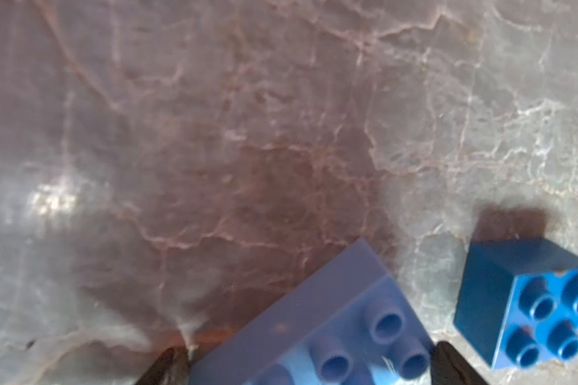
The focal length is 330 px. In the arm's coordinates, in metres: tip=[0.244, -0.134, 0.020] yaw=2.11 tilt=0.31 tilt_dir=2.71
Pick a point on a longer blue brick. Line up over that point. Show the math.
Longer blue brick: at (278, 328)
Going straight down, the gripper lands at: (308, 361)
Error right in the picture ≈ -0.008 m
Error up in the picture ≈ 0.012 m
Picture right, in the arm's axes = (cos(yaw), sin(yaw)) = (cos(2.11), sin(2.11)) = (-0.513, 0.858)
Picture up, in the arm's axes = (-sin(yaw), cos(yaw)) = (-0.858, -0.513)
Move = error right · picture right + error up · picture up = -0.008 · (-0.513, 0.858) + 0.012 · (-0.858, -0.513) = (-0.006, -0.013) m
Goal = tip + move = (0.244, -0.134) + (-0.006, -0.013) = (0.238, -0.147) m
Distance to move = √((-0.006)² + (-0.013)²) = 0.014 m
Lined up before the move (within 0.02 m)? 0.014 < 0.02, so yes
